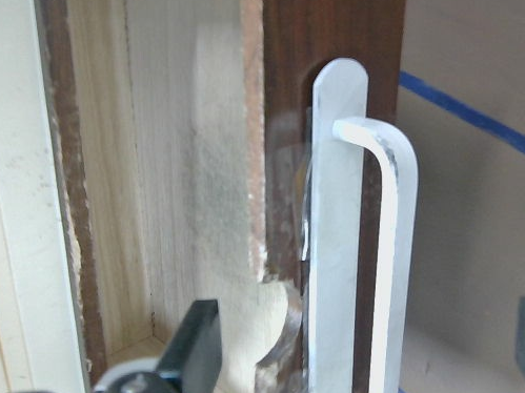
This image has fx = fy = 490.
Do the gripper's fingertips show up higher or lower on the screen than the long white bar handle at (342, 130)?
Lower
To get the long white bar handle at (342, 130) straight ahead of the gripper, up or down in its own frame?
Up
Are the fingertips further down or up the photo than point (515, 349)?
Up
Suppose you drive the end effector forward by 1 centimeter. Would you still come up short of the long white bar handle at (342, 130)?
Yes
